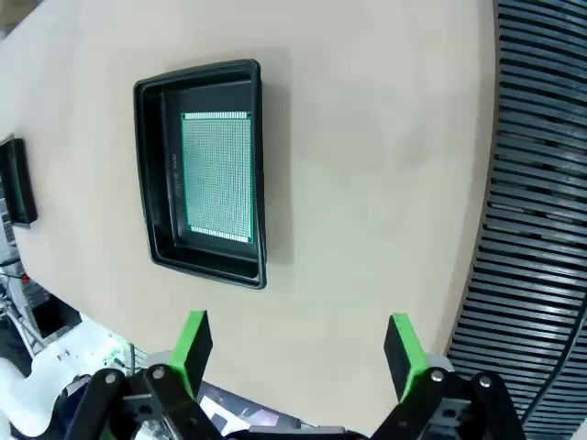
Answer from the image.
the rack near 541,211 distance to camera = 17.7 centimeters
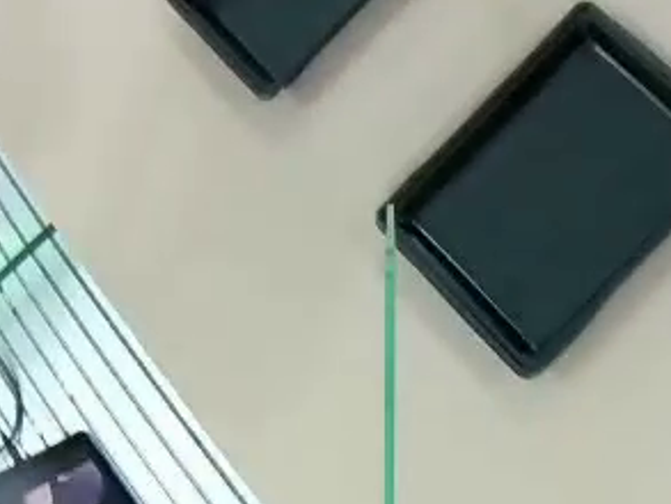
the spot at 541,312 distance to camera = 48.7 centimeters
